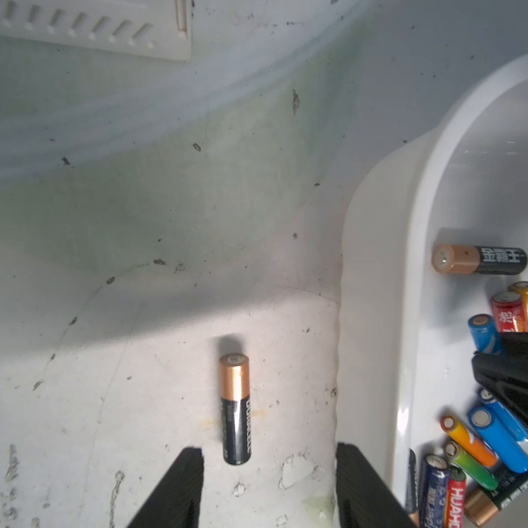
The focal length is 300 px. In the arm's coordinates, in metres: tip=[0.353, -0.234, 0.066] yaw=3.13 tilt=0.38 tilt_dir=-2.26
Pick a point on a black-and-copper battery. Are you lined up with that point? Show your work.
Black-and-copper battery: at (235, 402)
Going straight down, the gripper lands at: (247, 383)
Offset right in the image ~ -0.005 m
Offset up in the image ~ -0.008 m
Image right, in the arm's axes = (cos(yaw), sin(yaw)) = (cos(3.13), sin(3.13)) = (-1.000, 0.012)
Image up, in the arm's axes = (-sin(yaw), cos(yaw)) = (-0.012, -1.000)
Move = offset right * image right + offset up * image up = -0.005 * (-1.000, 0.012) + (-0.008) * (-0.012, -1.000) = (0.005, 0.008) m
Target = tip + move = (0.353, -0.234) + (0.005, 0.008) = (0.358, -0.226) m
Distance to move = sqrt(0.005**2 + 0.008**2) = 0.009 m
Lined up (within 0.02 m)? 0.009 < 0.02, so yes
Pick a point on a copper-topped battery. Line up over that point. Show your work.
Copper-topped battery: at (235, 361)
Going straight down, the gripper lands at: (247, 383)
Offset right in the image ~ -0.004 m
Offset up in the image ~ 0.008 m
Image right, in the arm's axes = (cos(yaw), sin(yaw)) = (cos(3.13), sin(3.13)) = (-1.000, 0.012)
Image up, in the arm's axes = (-sin(yaw), cos(yaw)) = (-0.012, -1.000)
Move = offset right * image right + offset up * image up = -0.004 * (-1.000, 0.012) + 0.008 * (-0.012, -1.000) = (0.004, -0.008) m
Target = tip + move = (0.353, -0.234) + (0.004, -0.008) = (0.357, -0.242) m
Distance to move = sqrt(0.004**2 + (-0.008)**2) = 0.009 m
Lined up to begin with (within 0.02 m)? 0.009 < 0.02, so yes
